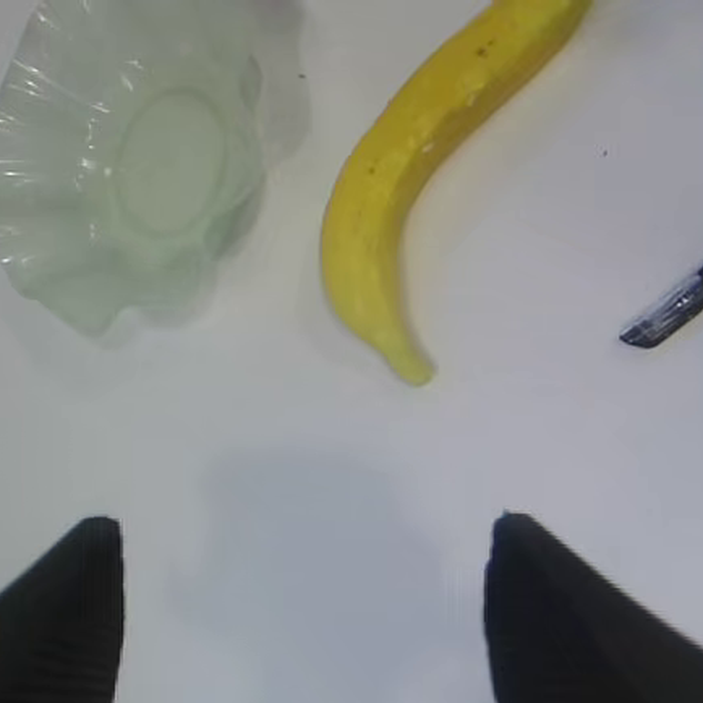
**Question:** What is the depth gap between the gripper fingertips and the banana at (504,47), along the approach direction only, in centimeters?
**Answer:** Around 27.6cm to go.

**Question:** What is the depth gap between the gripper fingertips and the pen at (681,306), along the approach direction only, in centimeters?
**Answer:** Around 21.7cm to go.

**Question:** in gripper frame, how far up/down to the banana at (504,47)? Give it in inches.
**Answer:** The gripper's vertical error to the banana at (504,47), expressed in its own frame, is 3.0in up.

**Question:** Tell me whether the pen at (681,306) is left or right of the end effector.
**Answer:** Right, I think.

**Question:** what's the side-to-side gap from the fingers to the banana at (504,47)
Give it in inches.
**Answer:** 3.6in to the right to line up with the banana at (504,47).

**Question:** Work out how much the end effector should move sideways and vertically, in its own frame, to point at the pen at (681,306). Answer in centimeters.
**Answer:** To line the gripper up with the pen at (681,306) in its own frame, it should move 15.8cm to the right and 2.4cm down.

